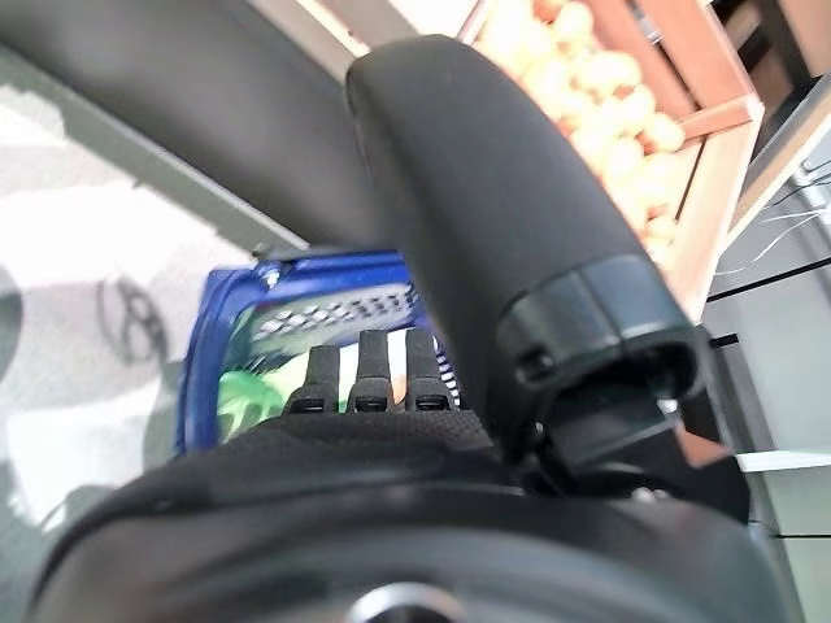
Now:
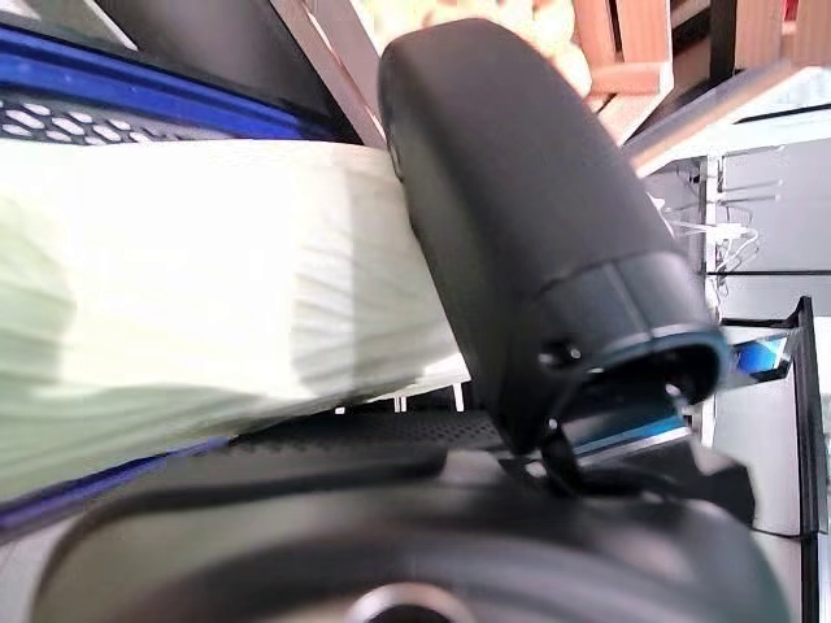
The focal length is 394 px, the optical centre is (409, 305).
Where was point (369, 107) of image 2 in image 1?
hidden
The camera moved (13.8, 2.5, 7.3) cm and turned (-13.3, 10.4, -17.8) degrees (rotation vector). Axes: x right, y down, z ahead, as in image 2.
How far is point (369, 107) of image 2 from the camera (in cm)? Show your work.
In image 1: hidden, so can't triangulate
Depth by eye ~ 37.2 cm
